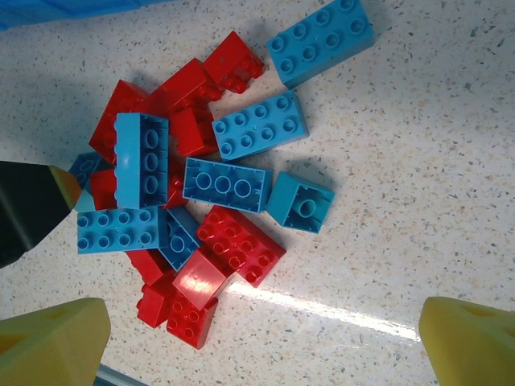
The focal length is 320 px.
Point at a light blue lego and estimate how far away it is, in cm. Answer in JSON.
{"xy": [336, 32], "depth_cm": 19.8}
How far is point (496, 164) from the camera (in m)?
0.19
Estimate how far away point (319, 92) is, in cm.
22.4
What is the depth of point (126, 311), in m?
0.30
